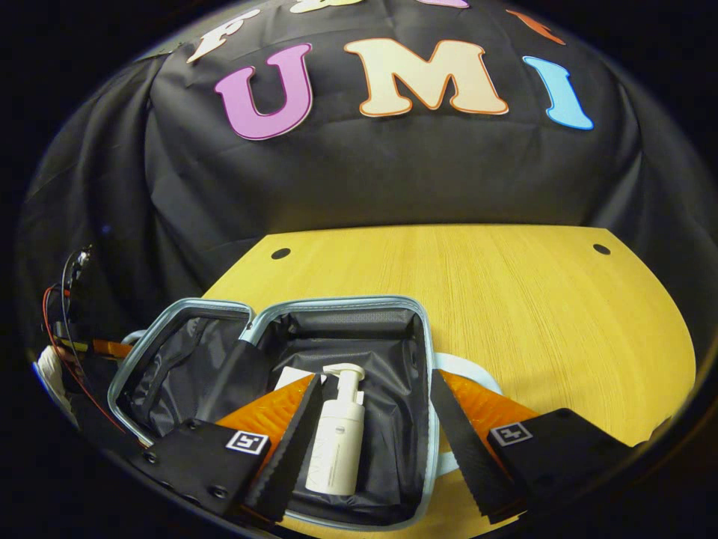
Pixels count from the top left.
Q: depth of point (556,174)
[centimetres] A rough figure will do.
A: Roughly 45 cm
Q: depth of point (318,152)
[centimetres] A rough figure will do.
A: Roughly 53 cm
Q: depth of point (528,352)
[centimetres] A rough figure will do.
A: Roughly 26 cm
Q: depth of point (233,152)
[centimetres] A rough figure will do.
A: Roughly 54 cm
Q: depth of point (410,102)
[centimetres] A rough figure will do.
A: Roughly 43 cm
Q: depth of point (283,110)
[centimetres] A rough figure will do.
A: Roughly 46 cm
